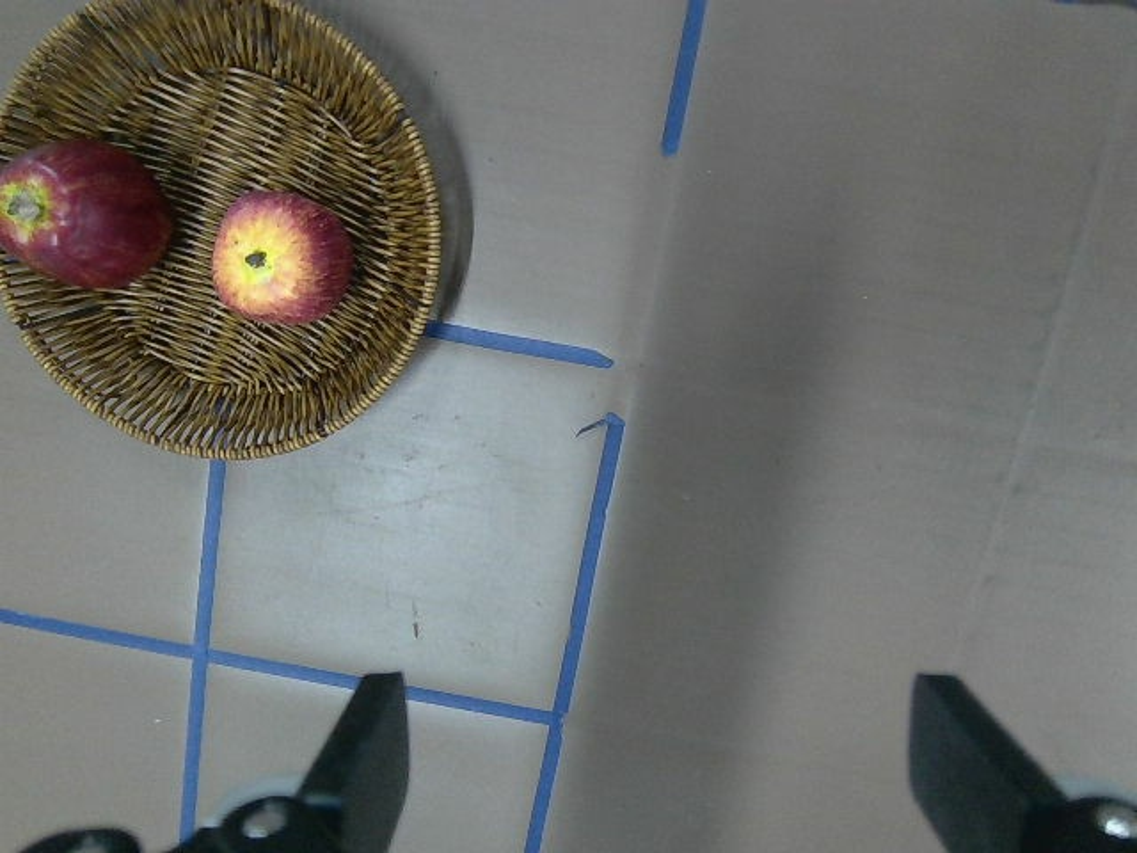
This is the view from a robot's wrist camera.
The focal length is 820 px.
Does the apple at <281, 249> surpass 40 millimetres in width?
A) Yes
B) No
A
